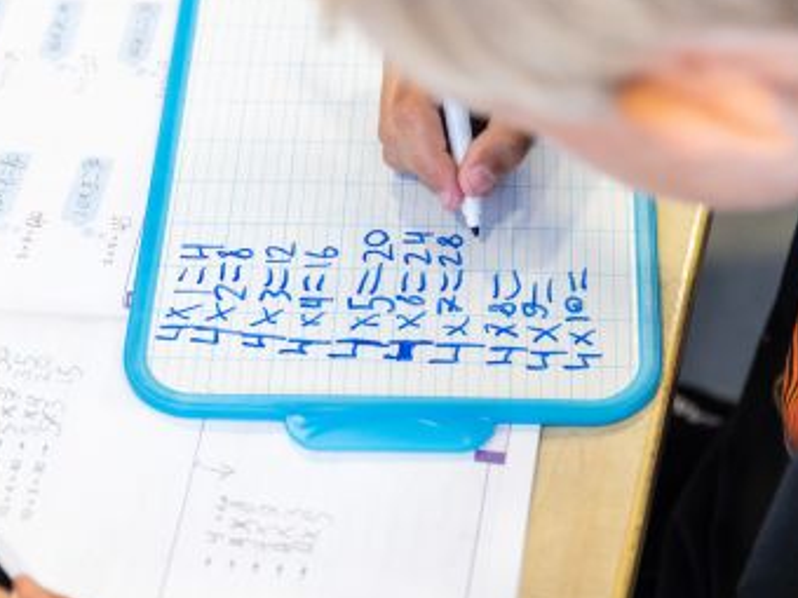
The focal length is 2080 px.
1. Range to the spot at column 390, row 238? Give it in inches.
39.3 in.
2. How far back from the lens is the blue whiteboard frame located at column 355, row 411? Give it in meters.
0.946 m.
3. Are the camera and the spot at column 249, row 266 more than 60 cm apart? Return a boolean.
True
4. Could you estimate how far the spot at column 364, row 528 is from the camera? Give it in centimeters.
92.2 cm.
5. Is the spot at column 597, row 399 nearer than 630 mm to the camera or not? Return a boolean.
False
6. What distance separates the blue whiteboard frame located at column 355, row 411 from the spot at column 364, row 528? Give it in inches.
2.2 in.
